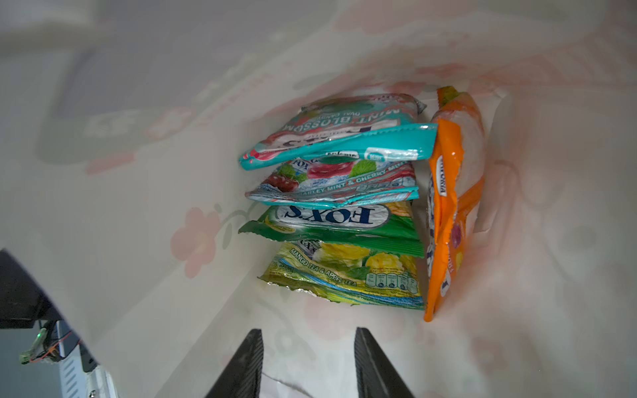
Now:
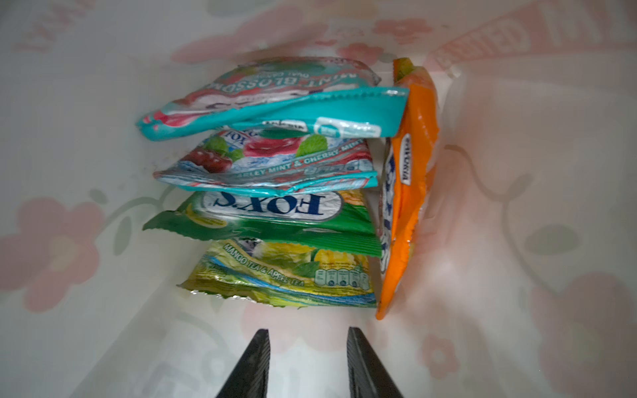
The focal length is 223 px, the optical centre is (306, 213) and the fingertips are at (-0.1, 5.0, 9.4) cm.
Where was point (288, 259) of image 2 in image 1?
[342, 263]
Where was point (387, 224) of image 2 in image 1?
[432, 232]
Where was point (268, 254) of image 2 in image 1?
[325, 259]
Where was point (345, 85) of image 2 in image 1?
[389, 120]
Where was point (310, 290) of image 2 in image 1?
[361, 289]
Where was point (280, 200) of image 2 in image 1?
[336, 212]
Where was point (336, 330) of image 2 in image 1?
[385, 327]
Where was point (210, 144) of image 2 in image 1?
[282, 170]
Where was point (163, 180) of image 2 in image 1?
[251, 198]
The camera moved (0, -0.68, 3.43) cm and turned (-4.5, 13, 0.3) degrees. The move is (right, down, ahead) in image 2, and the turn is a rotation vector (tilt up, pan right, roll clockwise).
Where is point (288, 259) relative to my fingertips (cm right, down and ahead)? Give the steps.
In image 1: (342, 263)
Lens distortion: small
Corrected for the turn = (342, 263) rotated by (4.5, -13, -0.3) degrees = (291, 244)
Parallax in y = 244 - 259 = -15 px
Pixels from centre = 244 - 213 = 31 px
Depth = (focal length * move down - pixels from centre * move ahead) / parallax = (223 * (-0.68) - 31 * 3.43) / (-15) = (-151.64 - 106.33) / (-15) = -257.97 / (-15) = 17.2 cm
Right of the camera ~ -1.4 cm
Down from the camera ~ 3.3 cm
Offset = (right, down, depth) - fingertips = (-1.4, 3.3, 17.2) - (-0.1, 5.0, 9.4) = (-1.3, -1.7, 7.8) cm
Between the fingers? no
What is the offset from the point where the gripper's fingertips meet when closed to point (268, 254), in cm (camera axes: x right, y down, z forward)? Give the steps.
In image 1: (325, 259)
Lens distortion: small, but non-square pixels can throw off triangulation
Depth ~ 17.6 cm
Right of the camera ~ -3.0 cm
Down from the camera ~ 3.0 cm
Offset = (right, down, depth) - fingertips = (-3.0, 3.0, 17.6) - (-0.1, 5.0, 9.4) = (-2.9, -2.0, 8.2) cm
Between the fingers? no
